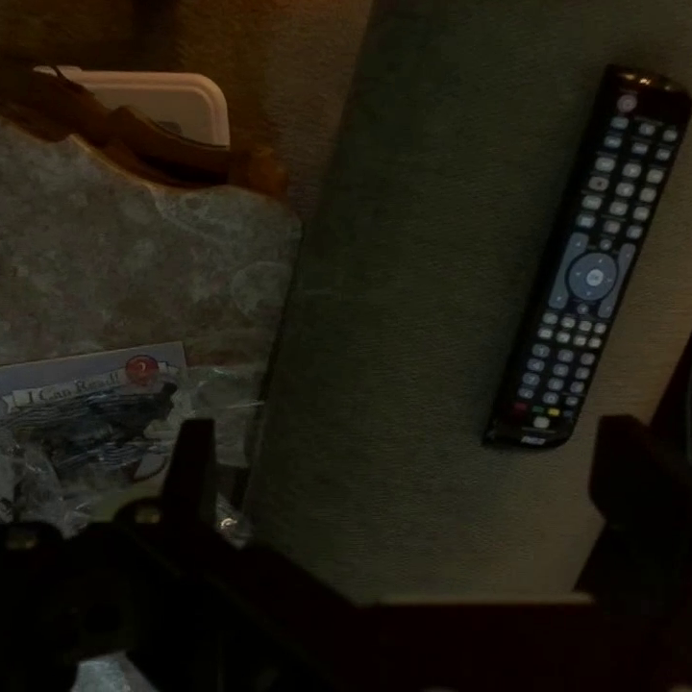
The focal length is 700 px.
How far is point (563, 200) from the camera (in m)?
0.375
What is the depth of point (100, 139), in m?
0.621
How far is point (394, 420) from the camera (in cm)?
43.3
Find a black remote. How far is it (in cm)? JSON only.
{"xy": [641, 111], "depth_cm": 35.9}
